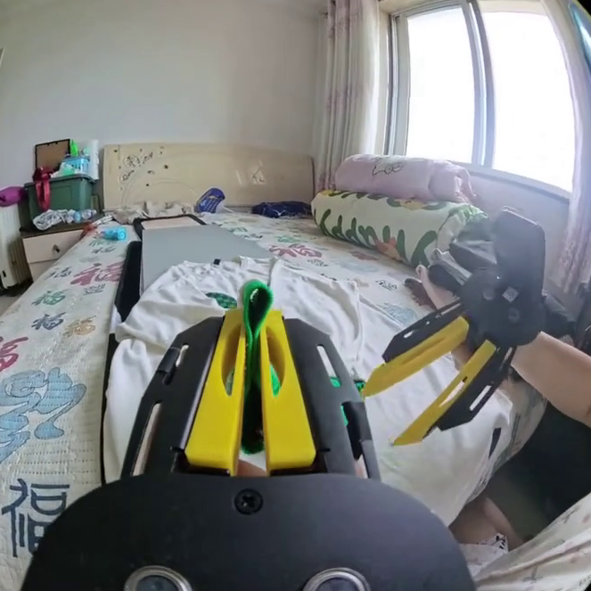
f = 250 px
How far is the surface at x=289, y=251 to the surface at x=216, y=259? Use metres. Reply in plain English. The vector from the surface at x=289, y=251 to the surface at x=216, y=259 has a length of 0.44 metres.
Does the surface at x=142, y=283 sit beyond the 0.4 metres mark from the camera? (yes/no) Yes.
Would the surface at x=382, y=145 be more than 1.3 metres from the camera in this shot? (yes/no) Yes.
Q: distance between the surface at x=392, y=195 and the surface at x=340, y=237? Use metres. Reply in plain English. In the real scene, the surface at x=392, y=195 and the surface at x=340, y=237 are separated by 0.51 metres, point to point.
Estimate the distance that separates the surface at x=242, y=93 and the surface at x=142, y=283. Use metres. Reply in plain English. distance from the surface at x=242, y=93 to the surface at x=142, y=283 is roughly 3.08 metres
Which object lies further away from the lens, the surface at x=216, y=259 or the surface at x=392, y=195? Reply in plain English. Checking the surface at x=216, y=259 against the surface at x=392, y=195, the farther from the camera turns out to be the surface at x=392, y=195.
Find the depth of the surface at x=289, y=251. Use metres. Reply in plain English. Seen from the camera, the surface at x=289, y=251 lies at a depth of 1.28 metres.
